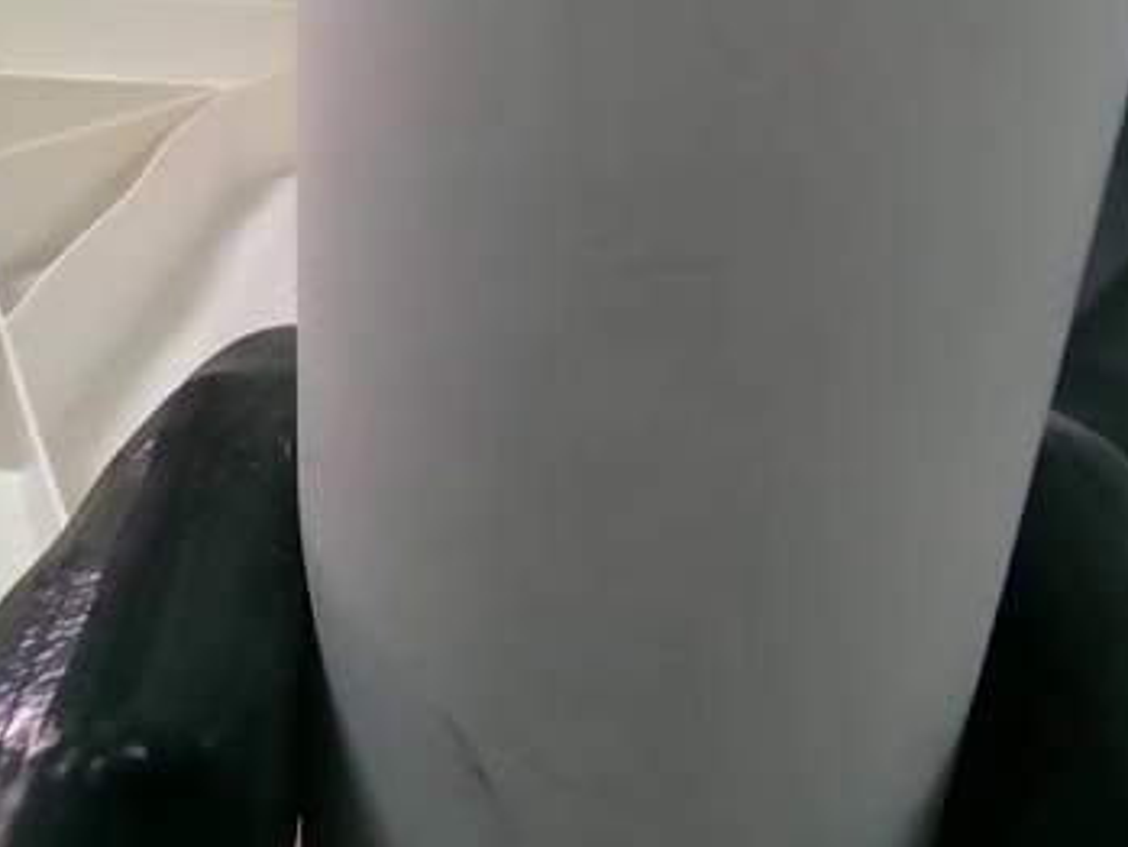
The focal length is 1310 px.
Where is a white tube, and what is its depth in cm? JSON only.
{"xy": [706, 121], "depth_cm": 5.1}
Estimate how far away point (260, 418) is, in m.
0.071
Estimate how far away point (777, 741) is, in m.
0.057
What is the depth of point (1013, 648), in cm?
6.3
